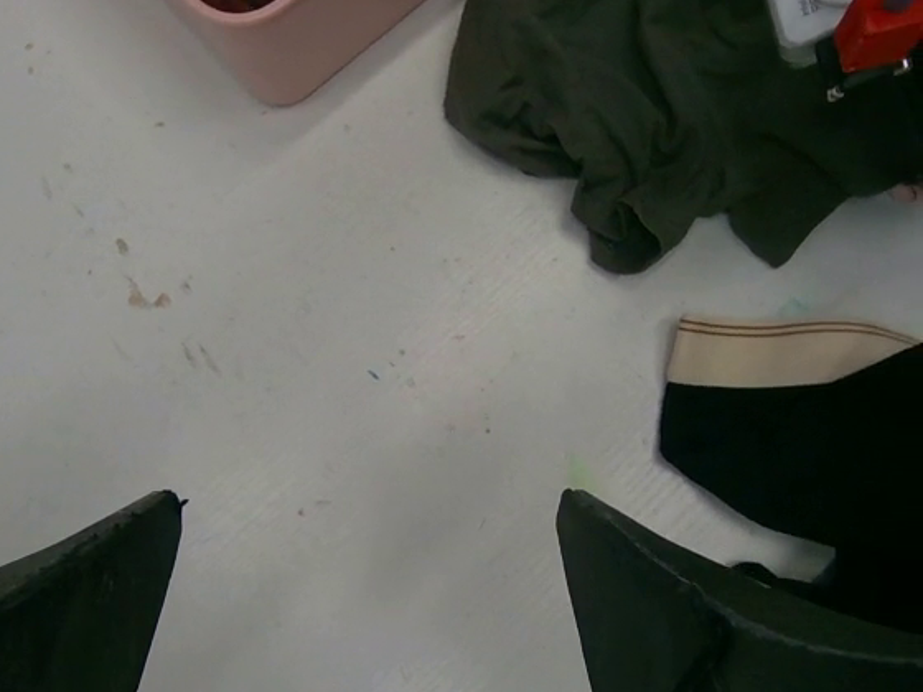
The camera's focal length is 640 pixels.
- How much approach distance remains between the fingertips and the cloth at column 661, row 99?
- 9.8 in ahead.
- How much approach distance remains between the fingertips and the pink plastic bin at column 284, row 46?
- 9.0 in ahead.
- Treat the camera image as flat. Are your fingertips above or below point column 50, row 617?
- In the camera image, the fingertips are above point column 50, row 617.
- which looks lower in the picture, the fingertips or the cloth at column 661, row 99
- In the picture, the fingertips appear lower than the cloth at column 661, row 99.
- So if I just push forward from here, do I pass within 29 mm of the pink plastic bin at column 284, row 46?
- No
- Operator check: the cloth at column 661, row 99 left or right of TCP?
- Confirmed: right.
